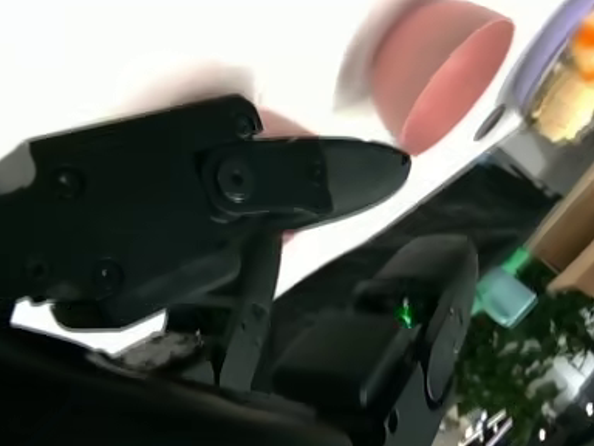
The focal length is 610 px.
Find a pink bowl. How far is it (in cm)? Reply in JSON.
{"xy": [441, 54], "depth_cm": 37.8}
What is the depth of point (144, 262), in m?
0.08
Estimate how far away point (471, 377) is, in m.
3.67
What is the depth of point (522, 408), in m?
3.74
